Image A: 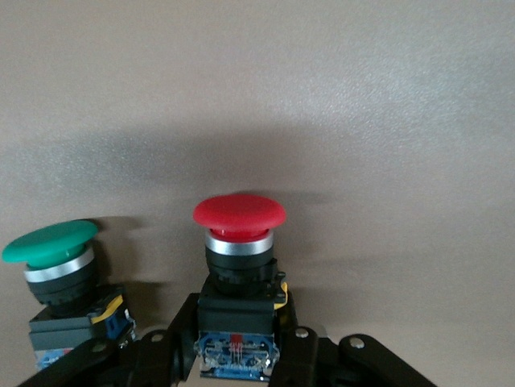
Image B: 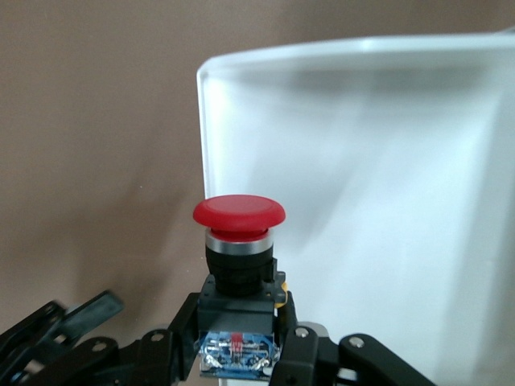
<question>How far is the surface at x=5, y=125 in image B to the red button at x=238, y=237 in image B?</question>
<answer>about 340 millimetres</answer>
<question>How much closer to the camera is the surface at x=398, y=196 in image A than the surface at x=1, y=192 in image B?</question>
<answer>203 millimetres</answer>
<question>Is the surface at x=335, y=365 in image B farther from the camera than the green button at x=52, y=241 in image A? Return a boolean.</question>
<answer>false</answer>
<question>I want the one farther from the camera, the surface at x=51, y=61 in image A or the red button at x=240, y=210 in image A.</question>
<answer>the surface at x=51, y=61 in image A</answer>
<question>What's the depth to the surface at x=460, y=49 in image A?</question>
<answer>about 131 millimetres</answer>
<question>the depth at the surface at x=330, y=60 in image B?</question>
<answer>about 229 millimetres</answer>
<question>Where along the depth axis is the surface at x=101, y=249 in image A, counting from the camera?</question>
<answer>about 167 millimetres</answer>
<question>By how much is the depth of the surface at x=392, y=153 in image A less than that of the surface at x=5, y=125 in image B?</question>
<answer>184 millimetres</answer>
